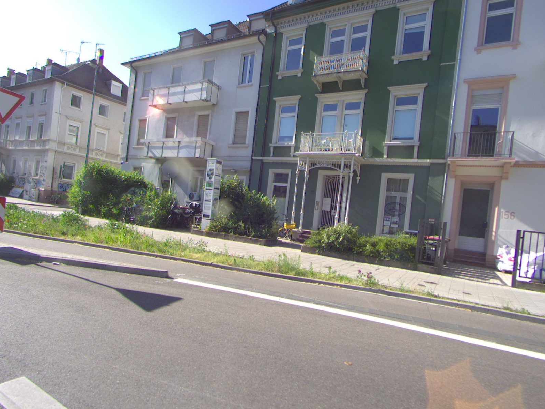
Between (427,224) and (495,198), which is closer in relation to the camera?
(427,224)

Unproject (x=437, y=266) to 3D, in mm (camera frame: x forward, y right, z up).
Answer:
(10945, 5280, -1930)

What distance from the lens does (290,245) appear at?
1482 cm

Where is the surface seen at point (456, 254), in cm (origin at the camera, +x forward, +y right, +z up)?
(1461, 786, -207)

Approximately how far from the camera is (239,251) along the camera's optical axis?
11199mm

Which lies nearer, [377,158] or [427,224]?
[427,224]

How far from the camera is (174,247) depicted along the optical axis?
10.5 metres

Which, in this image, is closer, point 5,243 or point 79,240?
point 5,243

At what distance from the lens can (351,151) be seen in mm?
15684

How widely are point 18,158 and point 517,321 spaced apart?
43255mm

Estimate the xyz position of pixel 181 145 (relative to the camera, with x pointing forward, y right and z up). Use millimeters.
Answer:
(21373, -5858, 3622)

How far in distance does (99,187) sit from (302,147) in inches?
472

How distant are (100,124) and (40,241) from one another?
30939 mm

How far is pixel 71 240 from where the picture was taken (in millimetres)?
9706

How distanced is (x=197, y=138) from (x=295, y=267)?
53.2ft

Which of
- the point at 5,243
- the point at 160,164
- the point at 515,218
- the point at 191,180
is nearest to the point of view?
the point at 5,243

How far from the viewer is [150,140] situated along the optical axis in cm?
2462

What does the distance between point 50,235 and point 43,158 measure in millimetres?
27742

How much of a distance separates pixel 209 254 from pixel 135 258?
7.21 ft

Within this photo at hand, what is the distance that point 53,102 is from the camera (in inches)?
1265

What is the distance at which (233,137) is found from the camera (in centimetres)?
2084

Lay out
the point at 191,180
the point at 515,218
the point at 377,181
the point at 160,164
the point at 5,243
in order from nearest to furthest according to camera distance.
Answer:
1. the point at 5,243
2. the point at 515,218
3. the point at 377,181
4. the point at 191,180
5. the point at 160,164

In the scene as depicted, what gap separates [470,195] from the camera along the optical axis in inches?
587
